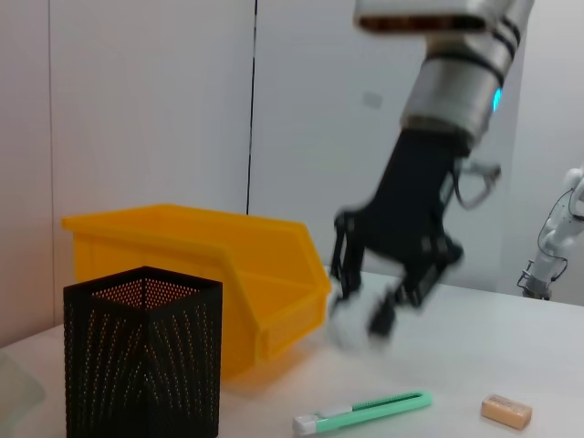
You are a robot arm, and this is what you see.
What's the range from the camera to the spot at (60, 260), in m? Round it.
The camera is 0.58 m from the spot at (60, 260).
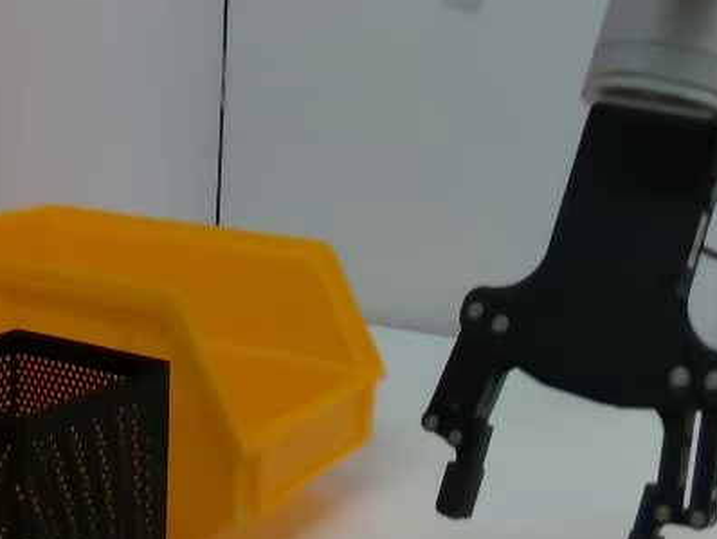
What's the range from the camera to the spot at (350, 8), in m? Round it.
The camera is 0.85 m from the spot at (350, 8).
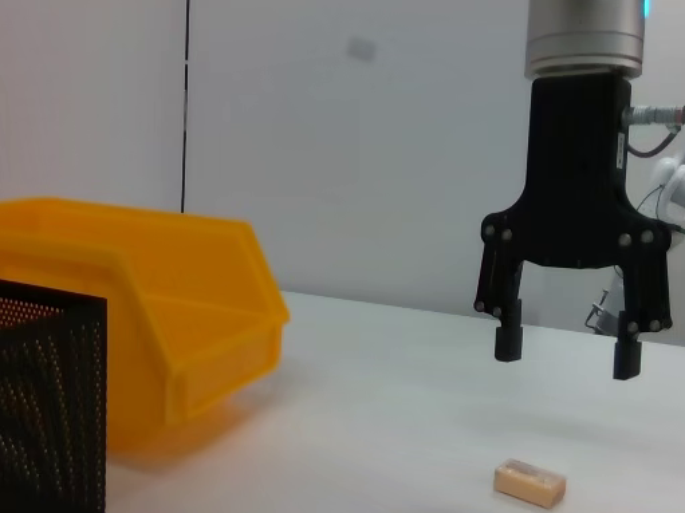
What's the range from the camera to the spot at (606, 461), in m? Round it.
The camera is 0.50 m from the spot at (606, 461).
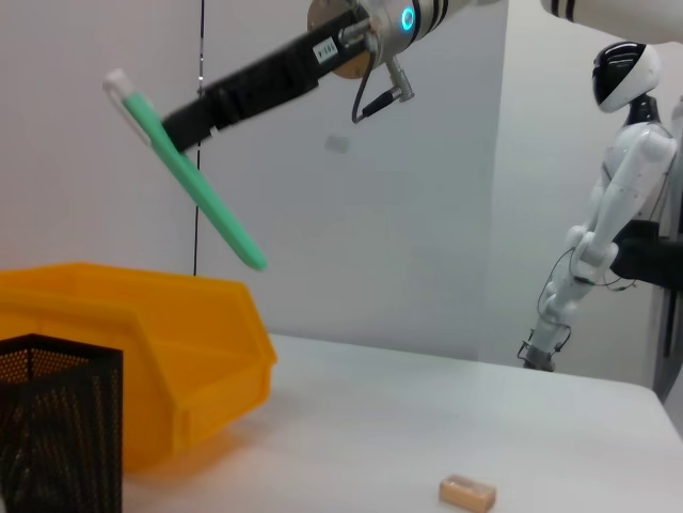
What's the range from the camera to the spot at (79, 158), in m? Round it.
The camera is 0.68 m from the spot at (79, 158).
